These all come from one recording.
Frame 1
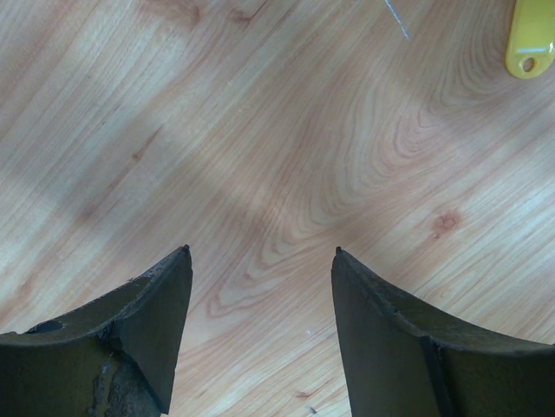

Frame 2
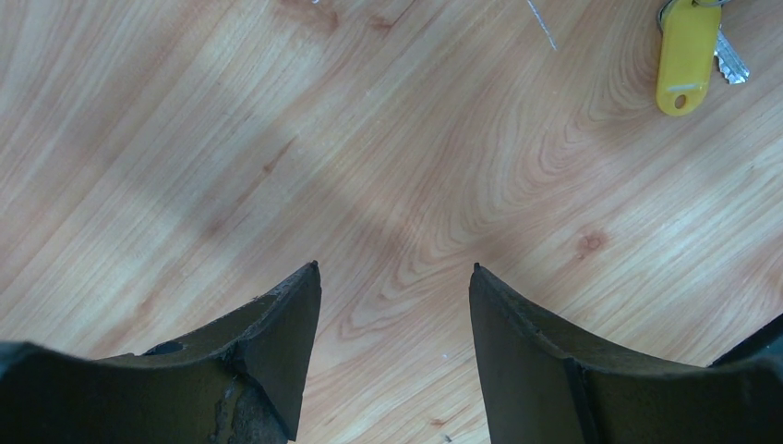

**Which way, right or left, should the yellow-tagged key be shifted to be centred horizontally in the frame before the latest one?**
Left.

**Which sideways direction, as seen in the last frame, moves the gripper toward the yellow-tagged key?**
Right.

